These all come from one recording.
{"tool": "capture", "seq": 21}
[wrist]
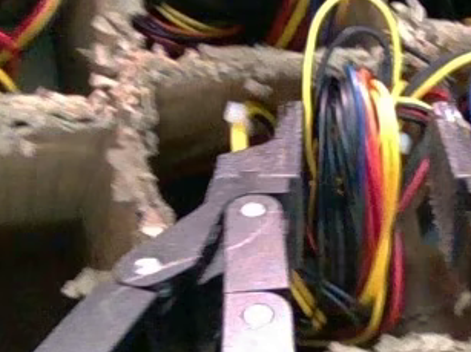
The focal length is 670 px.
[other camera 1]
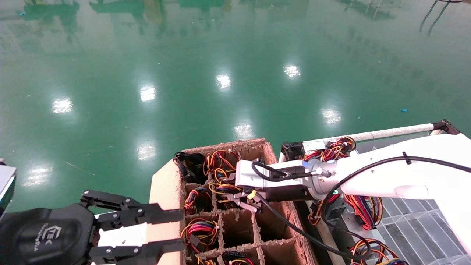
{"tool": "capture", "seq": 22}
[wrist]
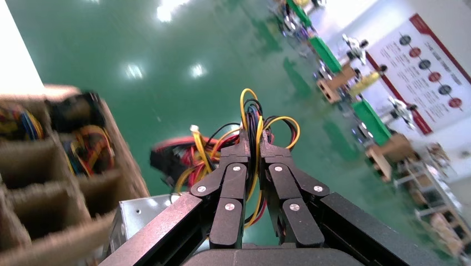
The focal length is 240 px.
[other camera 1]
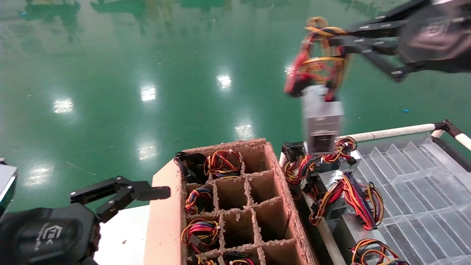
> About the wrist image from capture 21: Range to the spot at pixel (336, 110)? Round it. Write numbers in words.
Sixteen centimetres
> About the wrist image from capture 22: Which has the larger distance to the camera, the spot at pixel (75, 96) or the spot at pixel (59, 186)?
The spot at pixel (75, 96)
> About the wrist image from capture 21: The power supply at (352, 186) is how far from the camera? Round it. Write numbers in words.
Sixteen centimetres
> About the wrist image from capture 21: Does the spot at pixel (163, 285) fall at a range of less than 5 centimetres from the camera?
No
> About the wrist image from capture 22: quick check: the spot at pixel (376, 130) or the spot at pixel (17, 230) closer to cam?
The spot at pixel (17, 230)
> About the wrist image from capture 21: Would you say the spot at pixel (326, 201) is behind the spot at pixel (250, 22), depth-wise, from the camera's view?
No
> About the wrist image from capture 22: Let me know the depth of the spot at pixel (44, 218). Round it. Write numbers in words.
Forty-three centimetres
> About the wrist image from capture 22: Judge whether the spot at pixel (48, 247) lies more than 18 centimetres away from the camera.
Yes
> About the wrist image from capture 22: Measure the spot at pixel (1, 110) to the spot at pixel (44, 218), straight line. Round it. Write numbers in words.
Twenty centimetres
